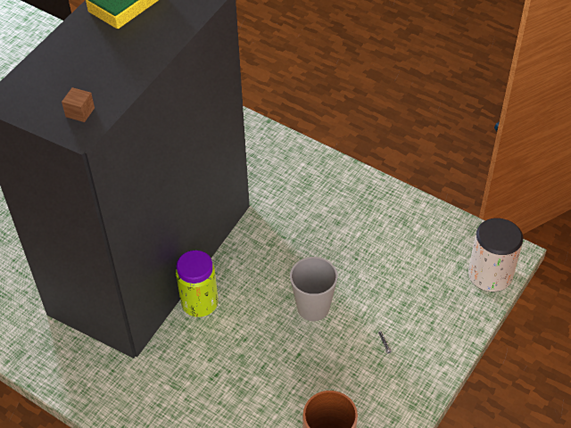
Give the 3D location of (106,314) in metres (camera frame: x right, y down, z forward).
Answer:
(-0.270, 0.152, 1.523)

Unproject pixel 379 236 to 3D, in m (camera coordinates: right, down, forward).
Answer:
(0.162, 0.039, 1.739)

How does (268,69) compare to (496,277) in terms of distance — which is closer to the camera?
(496,277)

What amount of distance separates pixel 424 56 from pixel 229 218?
1585mm

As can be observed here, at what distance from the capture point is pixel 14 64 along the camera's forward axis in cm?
202.8

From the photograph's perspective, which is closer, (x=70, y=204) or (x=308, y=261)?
(x=70, y=204)

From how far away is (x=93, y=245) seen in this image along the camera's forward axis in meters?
1.38

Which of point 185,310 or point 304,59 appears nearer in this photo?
point 185,310

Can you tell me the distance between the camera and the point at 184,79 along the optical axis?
1380mm

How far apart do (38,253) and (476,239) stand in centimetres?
67.7

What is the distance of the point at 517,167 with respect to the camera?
2.41 m

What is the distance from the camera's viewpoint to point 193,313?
162.7 cm

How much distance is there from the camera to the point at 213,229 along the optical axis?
1.68 metres

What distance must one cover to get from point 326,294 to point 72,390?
0.42 m

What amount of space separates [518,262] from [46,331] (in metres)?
0.79

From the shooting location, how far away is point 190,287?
1.57 meters

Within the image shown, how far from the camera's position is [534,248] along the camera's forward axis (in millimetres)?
1718
